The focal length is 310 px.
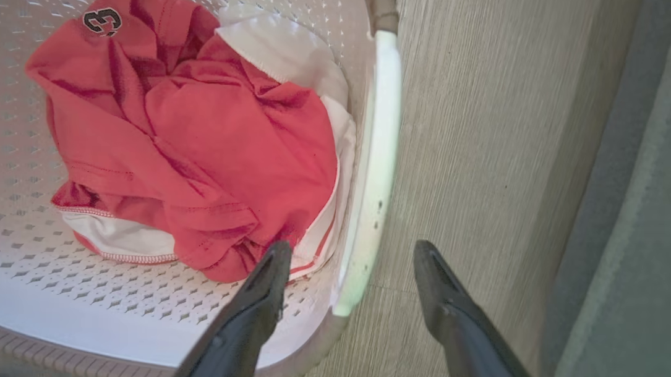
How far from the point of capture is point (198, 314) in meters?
0.217

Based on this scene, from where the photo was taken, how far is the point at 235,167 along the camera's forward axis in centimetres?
21.8

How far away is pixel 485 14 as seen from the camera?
25.9 centimetres

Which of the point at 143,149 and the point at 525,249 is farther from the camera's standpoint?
the point at 525,249

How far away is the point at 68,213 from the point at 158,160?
89 millimetres

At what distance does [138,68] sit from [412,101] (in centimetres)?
21.4

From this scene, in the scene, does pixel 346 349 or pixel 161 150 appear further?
pixel 346 349

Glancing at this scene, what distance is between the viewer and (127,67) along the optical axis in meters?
0.214

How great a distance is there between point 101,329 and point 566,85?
406mm

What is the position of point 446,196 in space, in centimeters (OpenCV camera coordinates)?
(10.2, 0.7, 27.5)

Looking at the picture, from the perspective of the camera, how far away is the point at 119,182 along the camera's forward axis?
0.710 feet

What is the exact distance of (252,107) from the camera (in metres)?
0.215

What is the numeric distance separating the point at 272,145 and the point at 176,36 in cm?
10.1

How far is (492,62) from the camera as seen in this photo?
26.1cm

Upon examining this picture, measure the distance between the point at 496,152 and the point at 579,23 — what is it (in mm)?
127

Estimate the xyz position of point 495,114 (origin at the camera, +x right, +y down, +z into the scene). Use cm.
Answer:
(14.1, -6.5, 26.5)

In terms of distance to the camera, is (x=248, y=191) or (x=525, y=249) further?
(x=525, y=249)

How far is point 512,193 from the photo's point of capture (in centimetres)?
26.8

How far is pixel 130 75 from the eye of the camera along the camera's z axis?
0.709ft

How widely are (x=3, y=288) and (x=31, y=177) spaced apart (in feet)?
0.276

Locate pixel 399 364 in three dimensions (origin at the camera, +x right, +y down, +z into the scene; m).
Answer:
(0.063, 0.172, 0.289)
